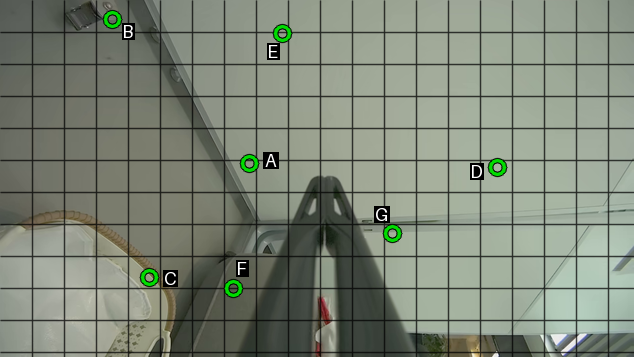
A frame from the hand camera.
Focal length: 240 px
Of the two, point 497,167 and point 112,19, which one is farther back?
point 497,167
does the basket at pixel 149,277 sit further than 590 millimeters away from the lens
no
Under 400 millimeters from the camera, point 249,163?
no
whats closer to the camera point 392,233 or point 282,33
point 282,33
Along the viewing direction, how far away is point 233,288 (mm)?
approx. 644 millimeters
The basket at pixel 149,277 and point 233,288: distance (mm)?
approx. 284 millimeters
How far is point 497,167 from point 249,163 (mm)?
approx. 731 millimeters
